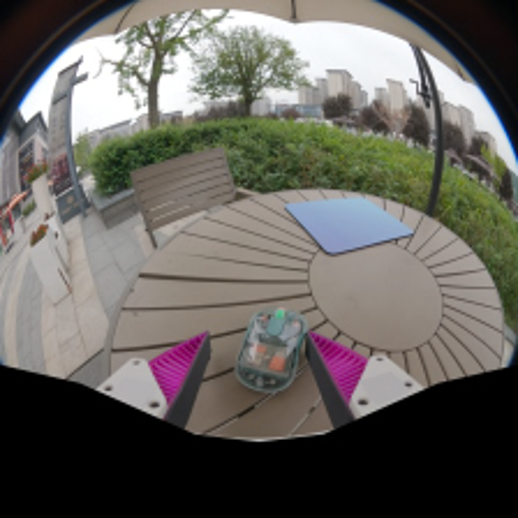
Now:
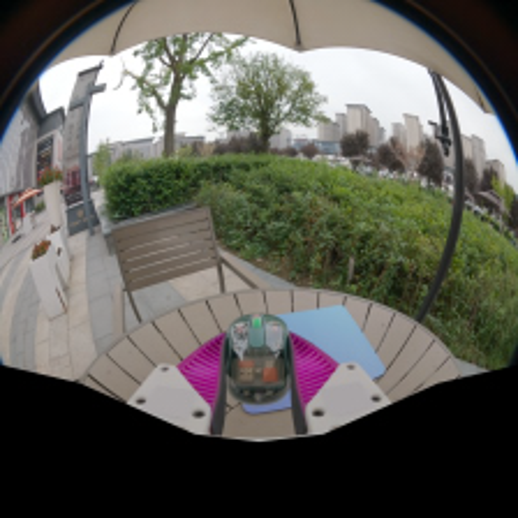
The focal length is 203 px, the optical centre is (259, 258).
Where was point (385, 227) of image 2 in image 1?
[377, 169]
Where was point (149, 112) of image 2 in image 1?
[130, 91]
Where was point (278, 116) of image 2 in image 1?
[260, 82]
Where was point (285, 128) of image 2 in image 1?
[266, 94]
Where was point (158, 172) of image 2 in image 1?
[148, 142]
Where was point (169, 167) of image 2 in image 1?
[159, 136]
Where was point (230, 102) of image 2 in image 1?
[211, 73]
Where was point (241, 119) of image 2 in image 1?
[223, 87]
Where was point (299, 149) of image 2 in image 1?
[280, 114]
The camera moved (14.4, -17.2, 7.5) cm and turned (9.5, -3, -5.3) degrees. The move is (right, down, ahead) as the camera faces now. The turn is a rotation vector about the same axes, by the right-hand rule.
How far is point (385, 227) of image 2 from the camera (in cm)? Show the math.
Match in image 1: (377, 169)
Lens distortion: too large to triangulate
Depth ≈ 128.5 cm
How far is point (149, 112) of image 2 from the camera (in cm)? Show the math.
Match in image 1: (130, 91)
Lens distortion: too large to triangulate
Depth ≈ 368.7 cm
